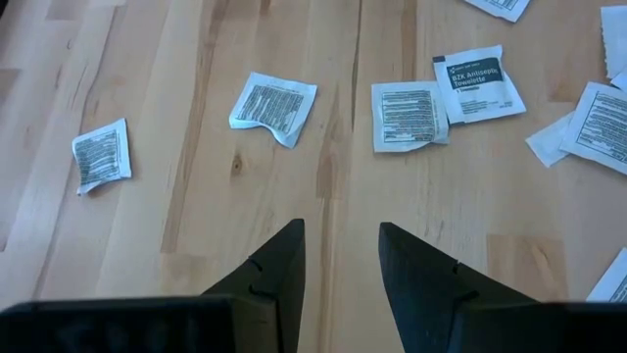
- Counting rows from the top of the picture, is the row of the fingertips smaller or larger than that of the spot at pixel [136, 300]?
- Smaller
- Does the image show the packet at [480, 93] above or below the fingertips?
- Above
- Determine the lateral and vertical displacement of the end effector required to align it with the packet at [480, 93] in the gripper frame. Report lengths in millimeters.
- Right: 104 mm and up: 36 mm
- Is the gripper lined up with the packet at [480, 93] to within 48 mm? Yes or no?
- No
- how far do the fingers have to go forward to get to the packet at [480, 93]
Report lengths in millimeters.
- 130 mm
